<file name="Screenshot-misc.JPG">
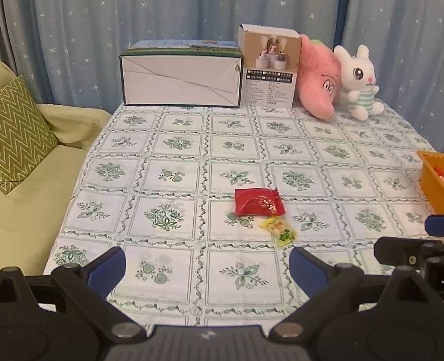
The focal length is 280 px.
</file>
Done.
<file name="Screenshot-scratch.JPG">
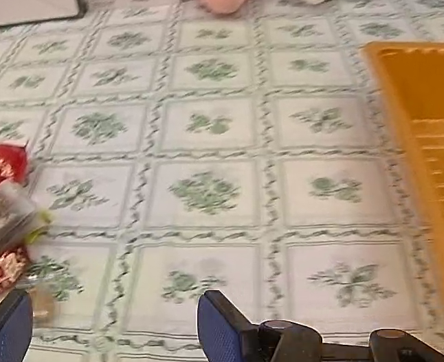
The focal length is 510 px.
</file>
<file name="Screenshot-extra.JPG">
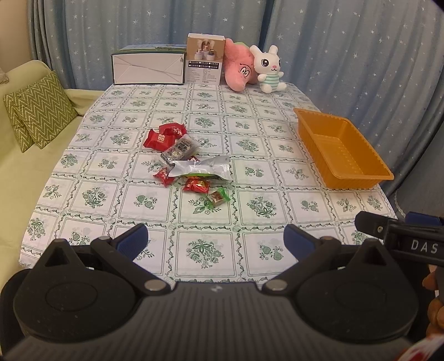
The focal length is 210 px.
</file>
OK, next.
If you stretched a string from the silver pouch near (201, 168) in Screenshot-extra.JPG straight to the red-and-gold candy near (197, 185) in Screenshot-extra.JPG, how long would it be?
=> 31 mm
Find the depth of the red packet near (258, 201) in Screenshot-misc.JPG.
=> 361 mm
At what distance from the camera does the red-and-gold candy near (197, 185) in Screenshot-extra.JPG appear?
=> 356 mm
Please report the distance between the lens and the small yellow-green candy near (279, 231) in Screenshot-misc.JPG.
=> 342 mm
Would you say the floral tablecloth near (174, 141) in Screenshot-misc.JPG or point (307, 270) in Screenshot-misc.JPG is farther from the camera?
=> The floral tablecloth near (174, 141) in Screenshot-misc.JPG
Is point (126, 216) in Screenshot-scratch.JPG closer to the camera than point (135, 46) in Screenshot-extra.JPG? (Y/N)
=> Y
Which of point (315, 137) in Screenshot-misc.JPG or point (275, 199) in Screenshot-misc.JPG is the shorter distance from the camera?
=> Point (275, 199) in Screenshot-misc.JPG
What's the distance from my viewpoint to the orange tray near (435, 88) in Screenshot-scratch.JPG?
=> 428 mm
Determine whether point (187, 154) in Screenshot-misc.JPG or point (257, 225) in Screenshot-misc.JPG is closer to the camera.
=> Point (257, 225) in Screenshot-misc.JPG
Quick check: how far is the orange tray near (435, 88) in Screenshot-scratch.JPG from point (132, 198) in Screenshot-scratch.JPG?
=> 280 mm
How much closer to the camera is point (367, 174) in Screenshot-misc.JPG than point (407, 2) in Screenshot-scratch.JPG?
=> 169 mm
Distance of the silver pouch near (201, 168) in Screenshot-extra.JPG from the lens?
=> 363 mm
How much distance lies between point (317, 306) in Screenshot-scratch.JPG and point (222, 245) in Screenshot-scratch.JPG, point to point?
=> 79 mm
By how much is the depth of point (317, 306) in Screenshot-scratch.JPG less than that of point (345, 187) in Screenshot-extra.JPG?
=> 97 mm
